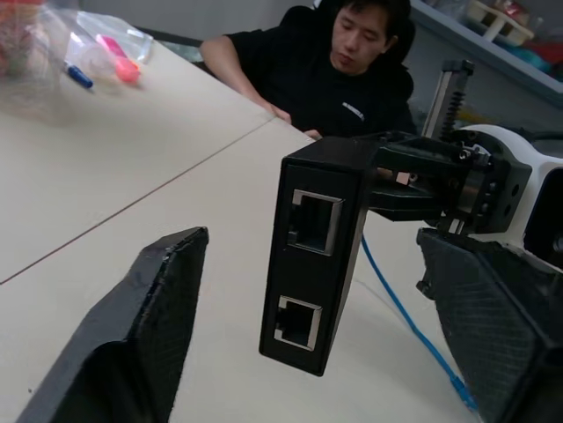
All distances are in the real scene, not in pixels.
Distance between point (130, 48) and point (371, 152) please
=> 24.5in or so.
How much distance separates the camera from point (130, 48)?
=> 23.3in.
Looking at this photo, what's the depth of point (215, 56)?
=> 35.7in from the camera.
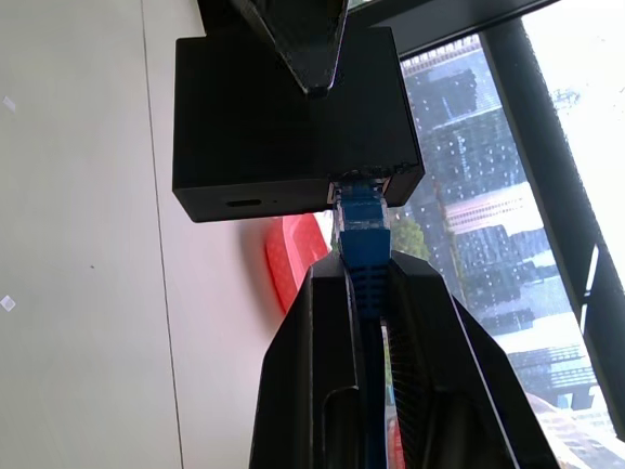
Distance between point (224, 38) and point (378, 216) please
=> 2.3in or so.
How much distance separates the camera from point (378, 216)?
=> 3.5in.
Looking at this photo, what's the depth of point (404, 264)?
=> 3.4in from the camera.
